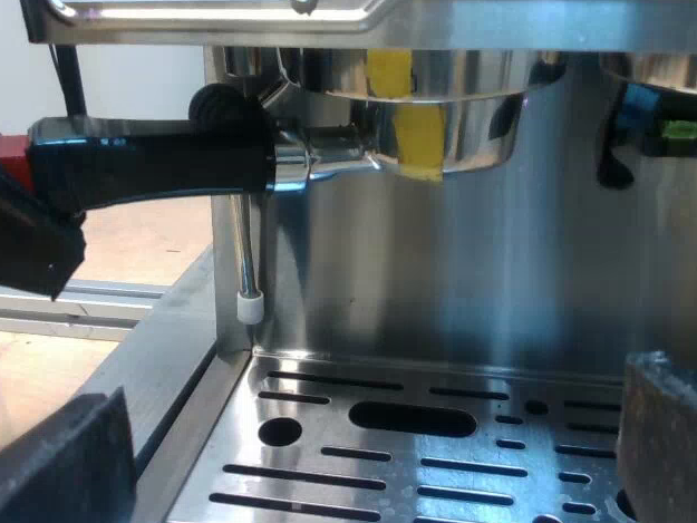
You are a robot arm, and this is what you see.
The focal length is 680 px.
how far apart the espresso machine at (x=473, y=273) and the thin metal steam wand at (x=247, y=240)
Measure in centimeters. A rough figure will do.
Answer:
11 centimeters.
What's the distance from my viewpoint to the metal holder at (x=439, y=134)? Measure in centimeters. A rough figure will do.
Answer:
23 centimeters.
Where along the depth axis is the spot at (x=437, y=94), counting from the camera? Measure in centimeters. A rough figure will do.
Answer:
20 centimeters.
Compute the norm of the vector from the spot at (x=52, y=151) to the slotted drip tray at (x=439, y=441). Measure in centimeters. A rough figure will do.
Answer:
19 centimeters.
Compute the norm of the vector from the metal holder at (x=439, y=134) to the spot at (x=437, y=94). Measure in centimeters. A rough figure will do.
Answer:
4 centimeters.
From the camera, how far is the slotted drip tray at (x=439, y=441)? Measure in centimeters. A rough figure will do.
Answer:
29 centimeters.
